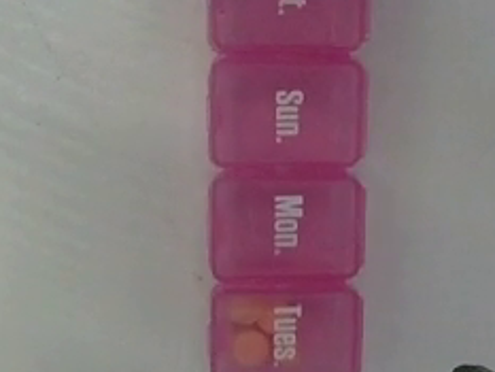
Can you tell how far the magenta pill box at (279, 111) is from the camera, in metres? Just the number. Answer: 0.203
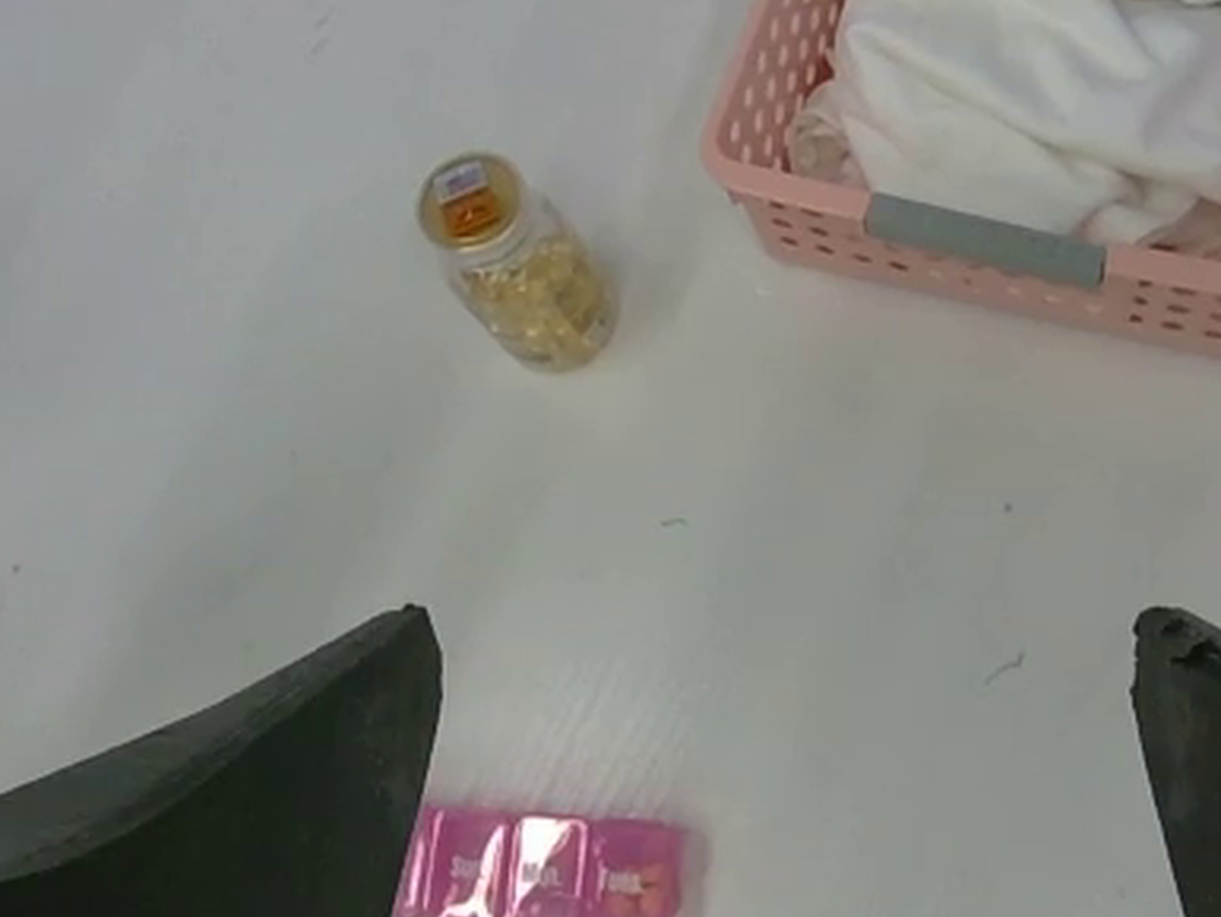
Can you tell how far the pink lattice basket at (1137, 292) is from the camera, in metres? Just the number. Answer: 0.423
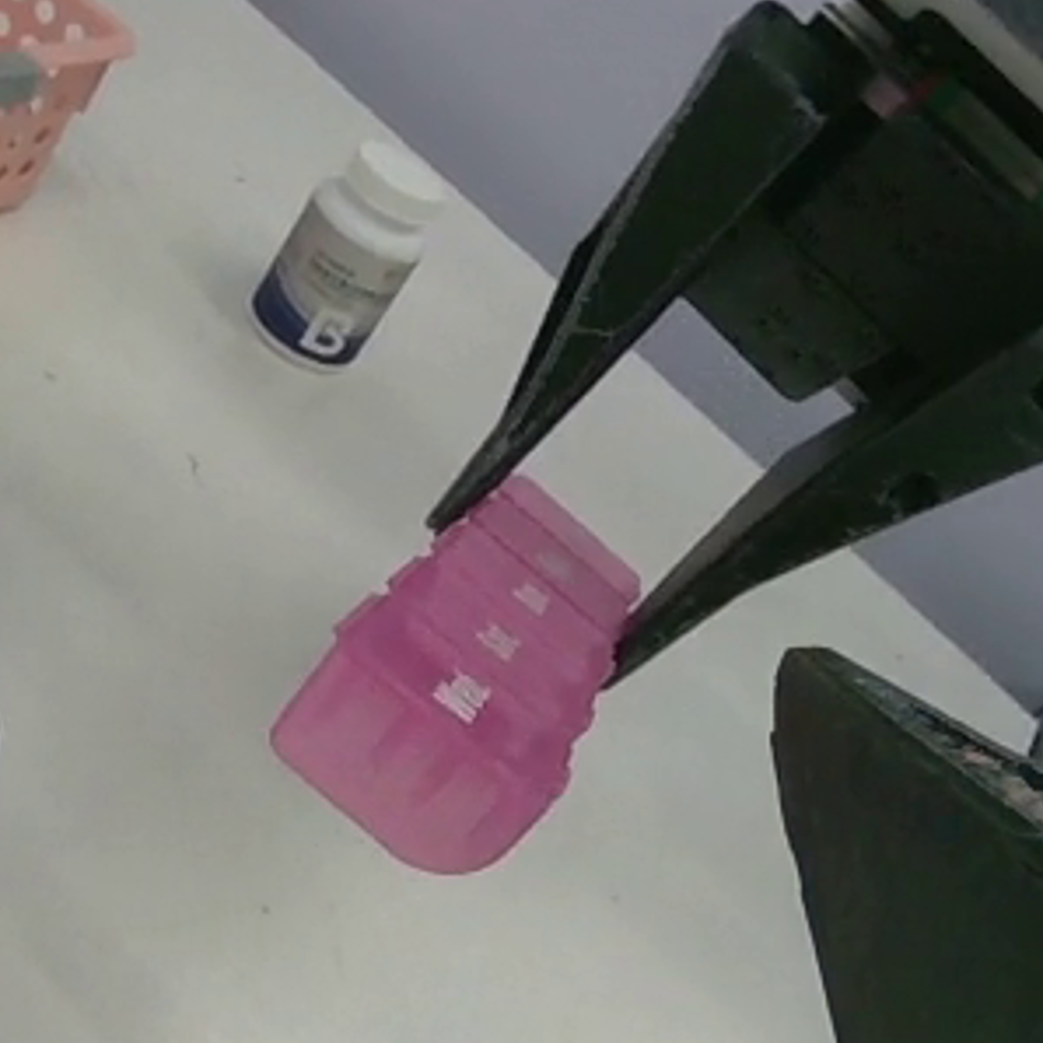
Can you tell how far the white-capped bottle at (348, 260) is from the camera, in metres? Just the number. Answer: 0.534
